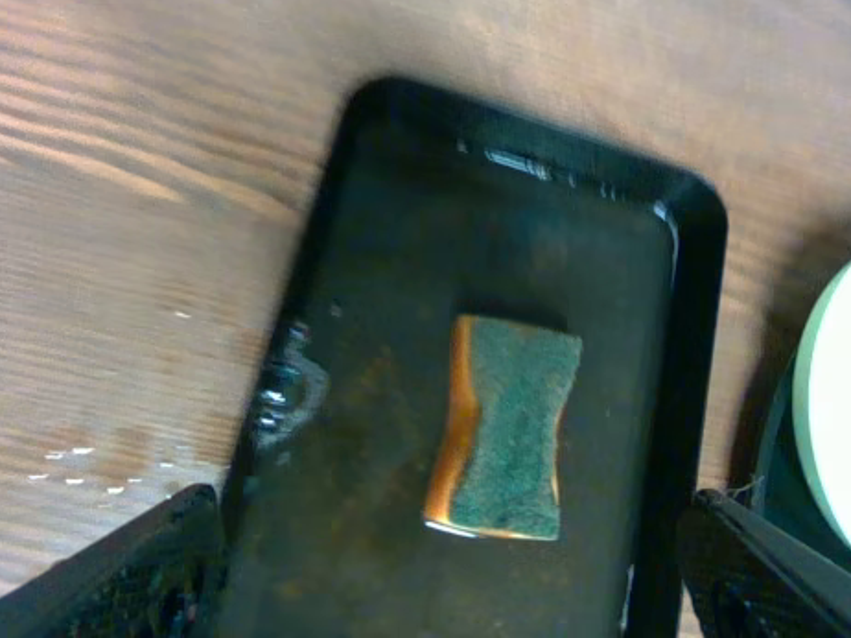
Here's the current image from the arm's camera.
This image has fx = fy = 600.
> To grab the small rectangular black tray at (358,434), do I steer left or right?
Left.
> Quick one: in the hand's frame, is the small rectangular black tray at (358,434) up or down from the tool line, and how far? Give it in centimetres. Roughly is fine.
9 cm down.
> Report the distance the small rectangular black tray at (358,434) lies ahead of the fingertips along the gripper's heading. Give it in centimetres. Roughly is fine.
Approximately 14 cm.
